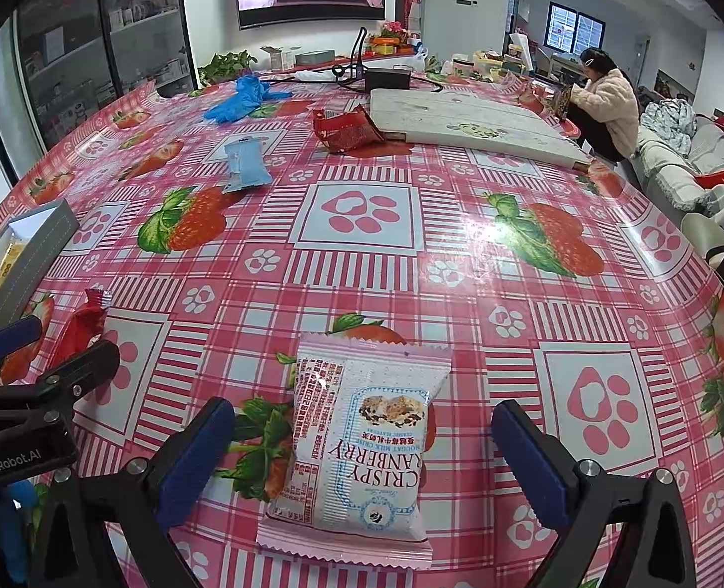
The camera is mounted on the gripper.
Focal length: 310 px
Is the spot at [103, 338] or is the spot at [536, 468] the farther one from the camera? Reply in plain English.

Probably the spot at [103, 338].

Depth of the spot at [245, 289] from the viewer? Roughly is fine. Reply in plain English.

Its depth is about 15cm.

the spot at [98, 345] or the spot at [355, 232] nearer to camera
Reply in plain English.

Going with the spot at [98, 345].

What depth does the camera see the spot at [193, 545] at? Roughly is fine. Reply in plain English.

The spot at [193, 545] sits about 7cm away.

What's the depth of the spot at [594, 489] in this frame? Roughly is fine. Reply in plain English.

The depth is 5cm.

